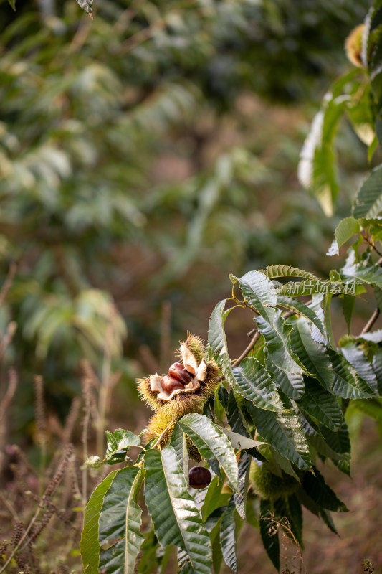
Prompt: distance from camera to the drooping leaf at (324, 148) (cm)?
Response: 77.7 cm

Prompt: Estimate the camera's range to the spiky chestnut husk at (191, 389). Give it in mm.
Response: 475 mm

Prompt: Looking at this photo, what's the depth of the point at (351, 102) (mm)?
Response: 765 mm

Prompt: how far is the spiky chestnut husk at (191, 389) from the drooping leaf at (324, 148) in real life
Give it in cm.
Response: 43.7 cm

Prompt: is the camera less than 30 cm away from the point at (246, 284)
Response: No

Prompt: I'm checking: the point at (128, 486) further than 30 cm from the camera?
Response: Yes

